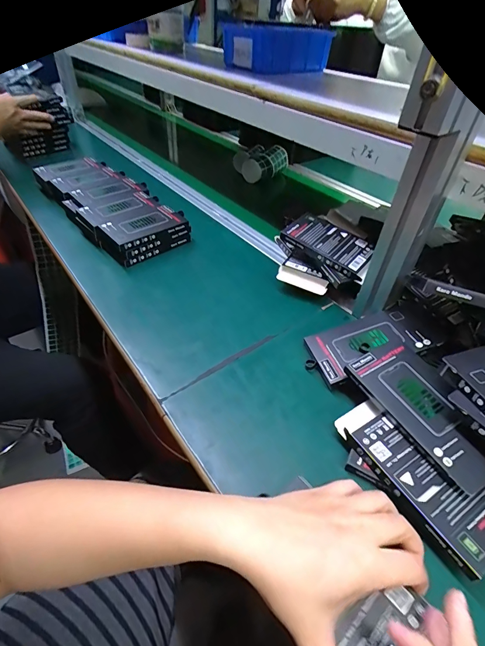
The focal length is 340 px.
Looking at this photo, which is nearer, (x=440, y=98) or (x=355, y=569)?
(x=355, y=569)

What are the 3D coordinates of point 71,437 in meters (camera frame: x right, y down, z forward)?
(-0.382, 0.255, 0.752)

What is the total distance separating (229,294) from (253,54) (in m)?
0.441

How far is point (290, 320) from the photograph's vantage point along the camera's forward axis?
1.570 feet

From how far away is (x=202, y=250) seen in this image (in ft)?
1.892

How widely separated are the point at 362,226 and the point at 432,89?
10.96 inches

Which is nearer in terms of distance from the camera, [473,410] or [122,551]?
[122,551]

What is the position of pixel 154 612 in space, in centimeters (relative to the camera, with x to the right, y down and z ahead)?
(-11.3, 37.2, 43.1)

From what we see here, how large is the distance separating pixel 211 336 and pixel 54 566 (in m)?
0.272

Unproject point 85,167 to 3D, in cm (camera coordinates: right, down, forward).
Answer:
(-34.0, -33.6, 72.6)

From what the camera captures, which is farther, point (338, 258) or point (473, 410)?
point (338, 258)

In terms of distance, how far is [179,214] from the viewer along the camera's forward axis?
24.21 inches

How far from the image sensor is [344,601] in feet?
0.734

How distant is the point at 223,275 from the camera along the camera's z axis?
0.526m

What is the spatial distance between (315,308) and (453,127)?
0.269 metres

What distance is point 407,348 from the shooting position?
0.378 meters

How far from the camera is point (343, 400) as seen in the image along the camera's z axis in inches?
15.16

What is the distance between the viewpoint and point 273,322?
1.555ft

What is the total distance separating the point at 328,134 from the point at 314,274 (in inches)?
26.95

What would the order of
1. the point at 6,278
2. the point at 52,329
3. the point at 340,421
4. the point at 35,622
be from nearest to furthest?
the point at 340,421
the point at 35,622
the point at 6,278
the point at 52,329

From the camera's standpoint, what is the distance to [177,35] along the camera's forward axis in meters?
0.758

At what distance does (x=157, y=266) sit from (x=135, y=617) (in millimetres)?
482

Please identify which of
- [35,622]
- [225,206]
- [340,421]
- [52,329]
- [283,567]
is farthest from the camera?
[225,206]
